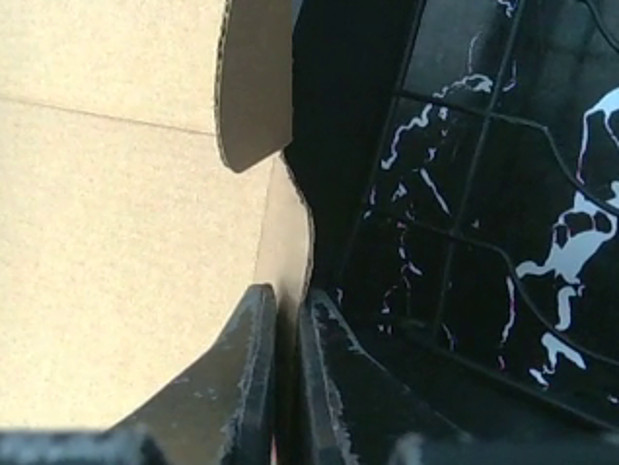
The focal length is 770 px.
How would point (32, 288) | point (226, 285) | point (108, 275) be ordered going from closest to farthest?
point (226, 285)
point (108, 275)
point (32, 288)

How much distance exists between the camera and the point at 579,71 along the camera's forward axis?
0.728 ft

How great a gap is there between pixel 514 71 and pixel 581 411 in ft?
0.333

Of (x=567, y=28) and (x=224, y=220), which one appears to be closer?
(x=224, y=220)

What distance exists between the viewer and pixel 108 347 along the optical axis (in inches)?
8.23

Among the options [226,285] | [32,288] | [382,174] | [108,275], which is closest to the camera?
[226,285]

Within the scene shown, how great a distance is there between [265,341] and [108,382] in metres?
0.112

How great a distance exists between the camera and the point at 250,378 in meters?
0.096

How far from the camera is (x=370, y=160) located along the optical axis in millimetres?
228

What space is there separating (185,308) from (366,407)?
4.27 inches

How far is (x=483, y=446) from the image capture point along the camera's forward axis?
34 millimetres

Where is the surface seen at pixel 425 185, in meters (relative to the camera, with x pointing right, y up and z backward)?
(0.037, 0.015, -0.247)

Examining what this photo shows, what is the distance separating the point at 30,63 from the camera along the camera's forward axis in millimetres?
218

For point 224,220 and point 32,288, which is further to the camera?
point 32,288

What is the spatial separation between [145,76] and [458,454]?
0.161 meters

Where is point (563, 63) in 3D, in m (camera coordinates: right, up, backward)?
(0.075, 0.050, -0.225)

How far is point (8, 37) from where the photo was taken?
0.731 ft

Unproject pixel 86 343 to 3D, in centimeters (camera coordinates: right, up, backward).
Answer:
(-6.3, -3.1, -21.5)

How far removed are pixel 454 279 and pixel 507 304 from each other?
0.060 feet

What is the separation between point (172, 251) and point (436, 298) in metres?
0.089

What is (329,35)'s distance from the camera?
198mm

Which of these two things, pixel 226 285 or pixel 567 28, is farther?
pixel 567 28

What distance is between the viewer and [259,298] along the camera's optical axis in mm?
133
